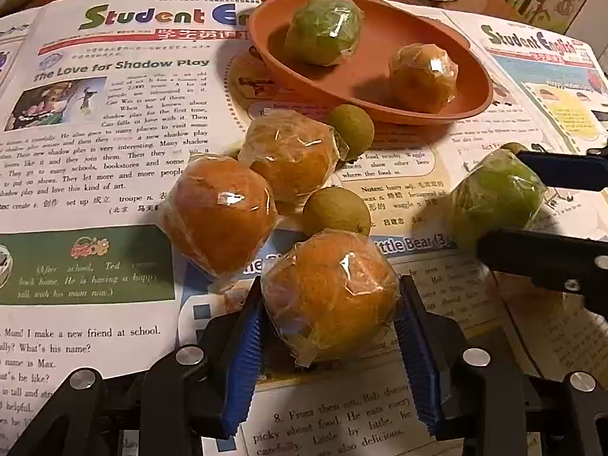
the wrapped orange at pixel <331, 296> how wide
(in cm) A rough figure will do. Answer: 4
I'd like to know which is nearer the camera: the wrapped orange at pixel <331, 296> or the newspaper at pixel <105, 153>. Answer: wrapped orange
